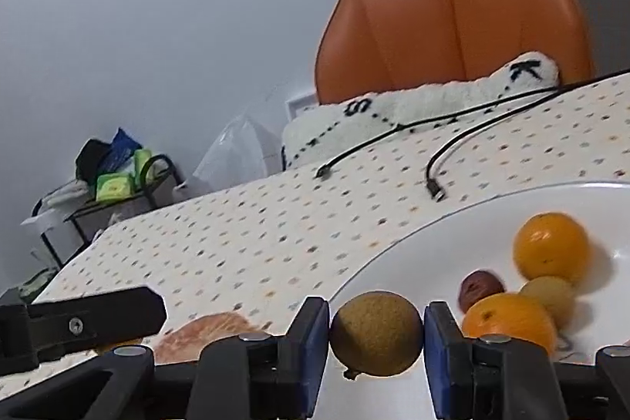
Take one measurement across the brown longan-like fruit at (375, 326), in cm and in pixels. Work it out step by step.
Real size ~ 2.0 cm
Opposite edges: (375, 291), (377, 377)
Size in the image = sqrt((377 - 375)**2 + (377 - 291)**2) = 86 px
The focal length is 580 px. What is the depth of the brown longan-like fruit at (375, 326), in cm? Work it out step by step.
Distance from the camera = focal length * real size / size in the image = 580 * 2.0 / 86 = 13.5 cm
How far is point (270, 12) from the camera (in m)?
1.768
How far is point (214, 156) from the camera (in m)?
1.723
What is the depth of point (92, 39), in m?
1.873
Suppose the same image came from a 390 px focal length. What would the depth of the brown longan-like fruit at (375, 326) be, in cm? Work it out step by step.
Distance from the camera = focal length * real size / size in the image = 390 * 2.0 / 86 = 9.1 cm
